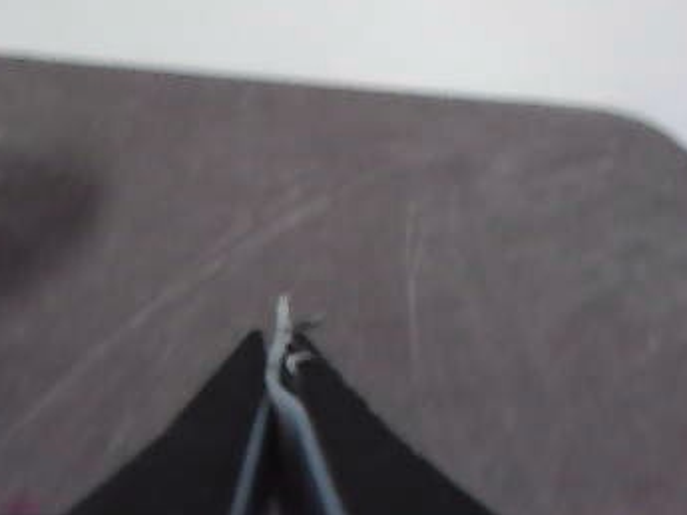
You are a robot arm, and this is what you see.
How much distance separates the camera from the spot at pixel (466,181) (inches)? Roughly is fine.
Depth: 25 in.
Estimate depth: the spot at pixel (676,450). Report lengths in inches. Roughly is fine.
Somewhere near 16 in.
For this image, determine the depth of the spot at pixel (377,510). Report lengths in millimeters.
I'd estimate 85 mm.
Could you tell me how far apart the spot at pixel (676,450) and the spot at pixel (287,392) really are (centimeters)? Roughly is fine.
Around 33 cm.
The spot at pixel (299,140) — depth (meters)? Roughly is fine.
The spot at pixel (299,140) sits about 0.66 m away.
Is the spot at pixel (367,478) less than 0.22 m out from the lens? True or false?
true
